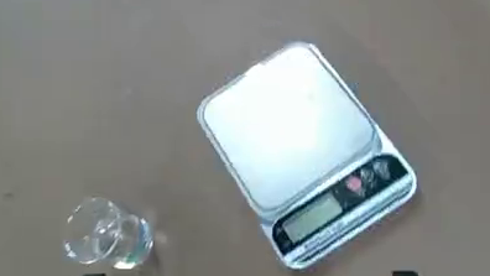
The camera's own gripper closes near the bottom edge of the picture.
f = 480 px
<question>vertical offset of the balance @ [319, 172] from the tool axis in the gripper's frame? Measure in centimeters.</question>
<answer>Down 3.9 centimeters</answer>
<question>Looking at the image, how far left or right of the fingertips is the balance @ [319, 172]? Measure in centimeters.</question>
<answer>Right 4.3 centimeters</answer>
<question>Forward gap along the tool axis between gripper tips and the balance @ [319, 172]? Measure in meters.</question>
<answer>Approx. 0.284 meters</answer>
